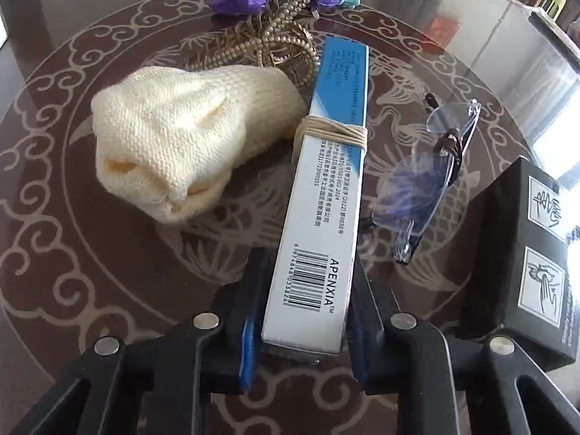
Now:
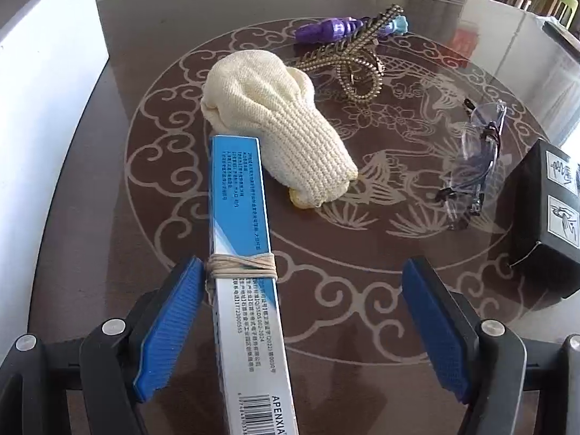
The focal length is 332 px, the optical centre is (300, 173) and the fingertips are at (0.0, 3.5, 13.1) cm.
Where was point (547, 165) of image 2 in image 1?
[529, 198]
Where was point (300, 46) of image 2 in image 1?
[219, 18]
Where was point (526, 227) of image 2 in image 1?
[488, 284]
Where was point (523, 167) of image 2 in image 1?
[495, 190]
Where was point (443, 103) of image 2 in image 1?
[394, 96]
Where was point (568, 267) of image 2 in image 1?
[543, 356]
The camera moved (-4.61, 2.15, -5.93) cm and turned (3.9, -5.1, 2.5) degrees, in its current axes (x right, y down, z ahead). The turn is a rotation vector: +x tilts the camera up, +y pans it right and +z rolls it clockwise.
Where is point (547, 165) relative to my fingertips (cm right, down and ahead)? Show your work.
Match in image 1: (529, 198)
Lens distortion: too large to triangulate
Depth by eye ≈ 18.3 cm
Right of the camera ≈ 17.2 cm
Down from the camera ≈ -0.6 cm
Offset = (right, down, depth) - fingertips = (17.2, -0.6, 18.3) - (0.0, 3.5, 13.1) = (17.2, -4.1, 5.2) cm
Between the fingers? no
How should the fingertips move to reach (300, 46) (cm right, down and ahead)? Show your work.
Match in image 1: (219, 18)
Lens distortion: too large to triangulate
Depth by eye ≈ 28.8 cm
Right of the camera ≈ 0.0 cm
Down from the camera ≈ -11.6 cm
Offset = (right, down, depth) - fingertips = (0.0, -11.6, 28.8) - (0.0, 3.5, 13.1) = (0.0, -15.1, 15.7) cm
Between the fingers? no
